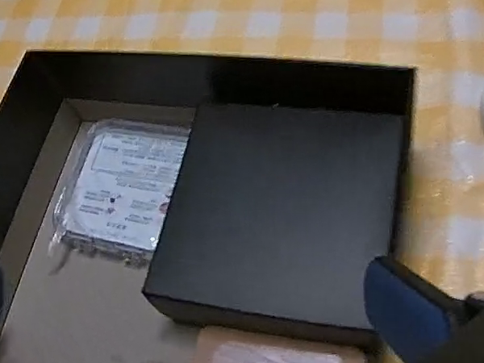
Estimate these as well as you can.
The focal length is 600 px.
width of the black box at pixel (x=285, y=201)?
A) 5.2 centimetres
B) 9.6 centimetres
B

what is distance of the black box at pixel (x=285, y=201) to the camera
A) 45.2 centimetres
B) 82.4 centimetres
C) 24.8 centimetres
C

